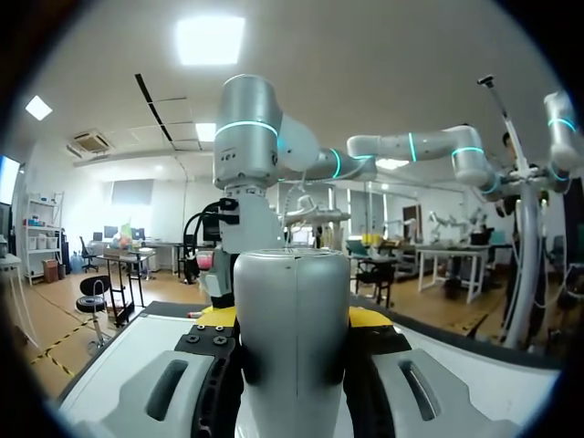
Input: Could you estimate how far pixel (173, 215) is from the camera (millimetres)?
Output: Pixel (173, 215) sits about 3925 mm away.
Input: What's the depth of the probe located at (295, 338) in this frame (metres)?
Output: About 0.066 m.
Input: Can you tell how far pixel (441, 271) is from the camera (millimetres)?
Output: Approximately 3114 mm.
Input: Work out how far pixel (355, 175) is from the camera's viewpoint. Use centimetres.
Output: About 56.6 cm.
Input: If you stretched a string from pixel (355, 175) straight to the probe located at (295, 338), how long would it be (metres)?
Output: roughly 0.569 m
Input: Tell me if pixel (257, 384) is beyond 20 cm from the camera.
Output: No
